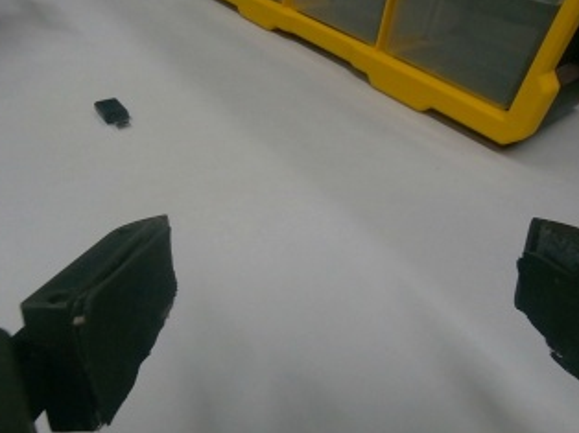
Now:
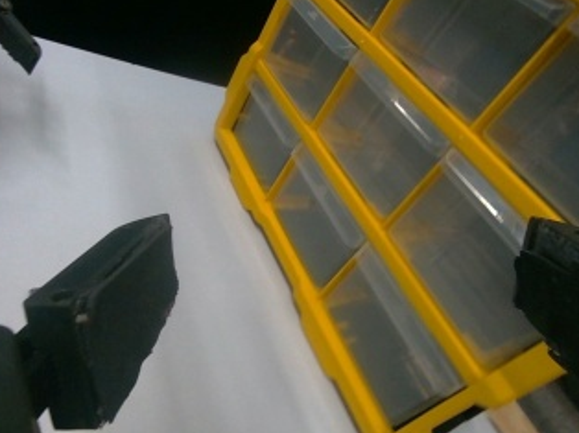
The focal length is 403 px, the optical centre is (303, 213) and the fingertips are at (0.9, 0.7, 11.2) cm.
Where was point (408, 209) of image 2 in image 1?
out of view
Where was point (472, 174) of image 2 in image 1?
out of view
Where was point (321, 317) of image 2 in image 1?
[388, 61]
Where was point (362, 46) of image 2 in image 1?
out of view
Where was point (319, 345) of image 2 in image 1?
[399, 87]
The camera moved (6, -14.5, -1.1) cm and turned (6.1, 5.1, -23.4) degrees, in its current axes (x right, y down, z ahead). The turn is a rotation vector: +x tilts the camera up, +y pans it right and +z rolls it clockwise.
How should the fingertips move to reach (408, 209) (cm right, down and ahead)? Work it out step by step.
In image 1: out of view, so can't triangulate
Depth by eye: about 29.2 cm
Right of the camera = (x - centre x) * depth / focal length = (408 - 303) * 29.2 / 403 = 7.6 cm
Down from the camera = (y - centre y) * depth / focal length = (209 - 213) * 29.2 / 403 = -0.3 cm
From the fingertips = (right, down, depth) - fingertips = (7.6, -0.3, 29.2) - (0.9, 0.7, 11.2) = (6.7, -1.0, 18.0) cm
Is that point where the fingertips would close? no
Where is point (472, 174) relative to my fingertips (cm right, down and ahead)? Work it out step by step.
In image 1: out of view, so can't triangulate
Depth by eye: about 24.9 cm
Right of the camera = (x - centre x) * depth / focal length = (472 - 303) * 24.9 / 403 = 10.4 cm
Down from the camera = (y - centre y) * depth / focal length = (174 - 213) * 24.9 / 403 = -2.4 cm
From the fingertips = (right, down, depth) - fingertips = (10.4, -2.4, 24.9) - (0.9, 0.7, 11.2) = (9.5, -3.1, 13.7) cm
Is that point where the fingertips would close? no
